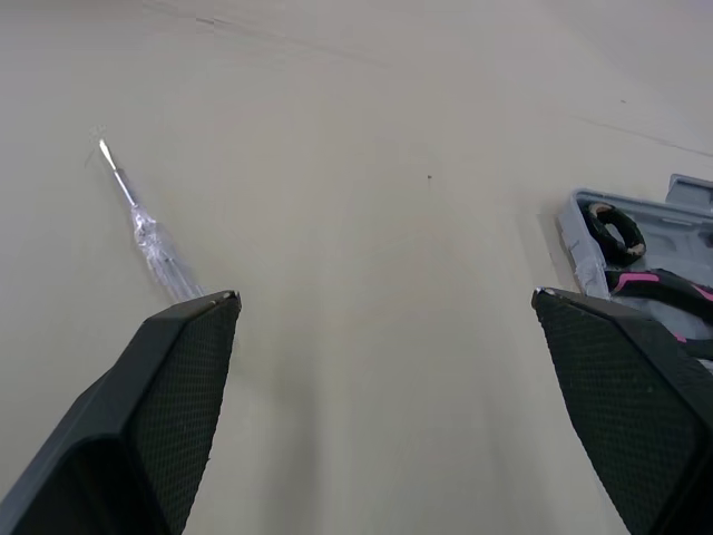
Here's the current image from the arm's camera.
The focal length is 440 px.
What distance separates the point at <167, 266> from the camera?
Approximately 198 mm.
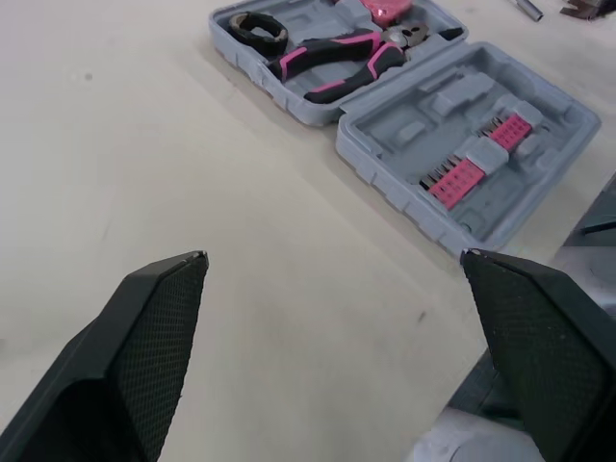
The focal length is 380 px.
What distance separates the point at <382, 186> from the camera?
Approximately 211 mm.
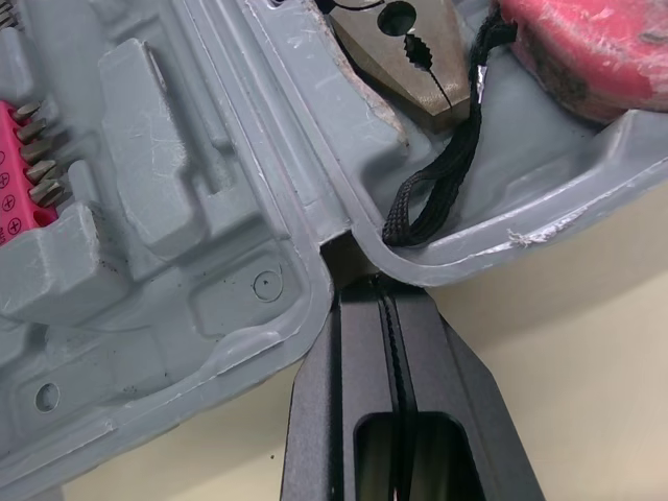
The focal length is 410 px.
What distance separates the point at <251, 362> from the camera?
Approximately 86 mm.
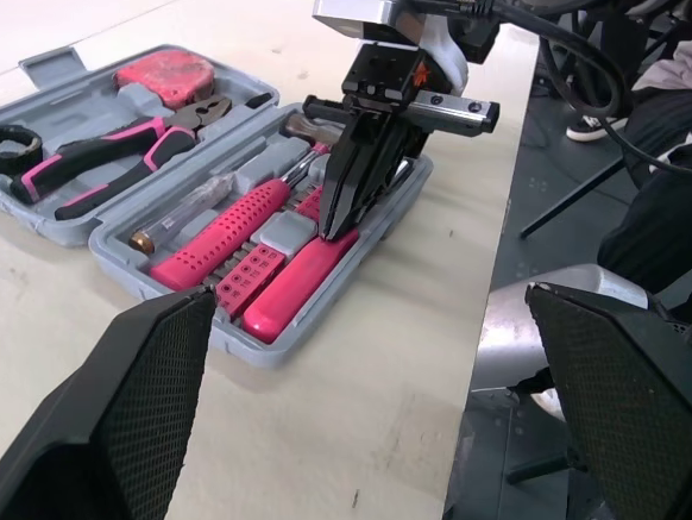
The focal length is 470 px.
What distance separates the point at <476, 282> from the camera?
Approximately 270 mm.
